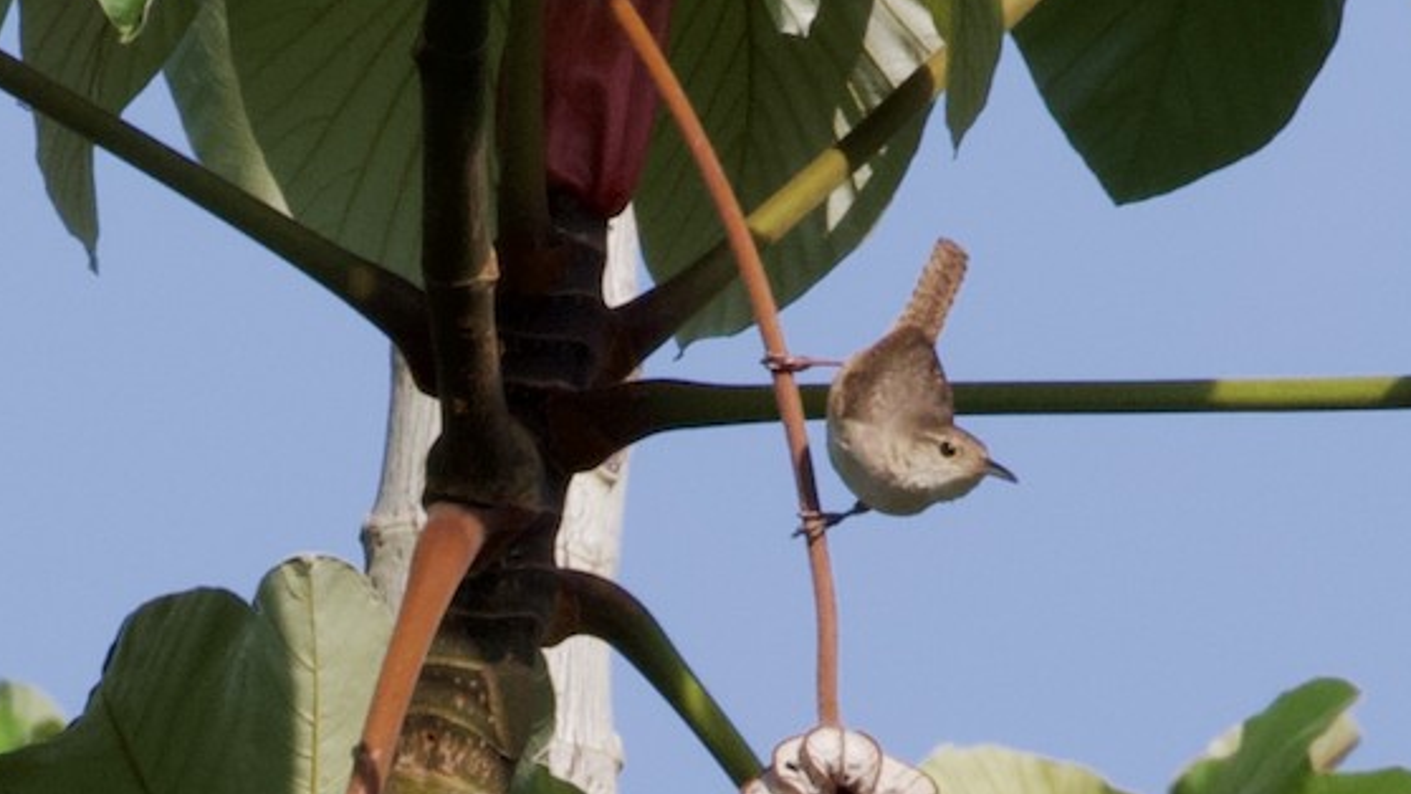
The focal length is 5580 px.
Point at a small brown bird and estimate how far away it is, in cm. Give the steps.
Location: (904, 408)
Endpoints: (893, 514), (934, 241)
Apparent size = √((934 − 893)² + (514 − 241)²) = 276 px
True size ≈ 9.5 cm
Depth = focal length × true size / apparent size = 5580 × 9.5 / 276 = 192.1 cm
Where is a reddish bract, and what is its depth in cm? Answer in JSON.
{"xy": [600, 72], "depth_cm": 213.4}
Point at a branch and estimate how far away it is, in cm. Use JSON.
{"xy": [1275, 393], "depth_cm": 216.5}
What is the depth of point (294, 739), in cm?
214.6
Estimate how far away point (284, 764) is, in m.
2.147
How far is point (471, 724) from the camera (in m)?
2.046
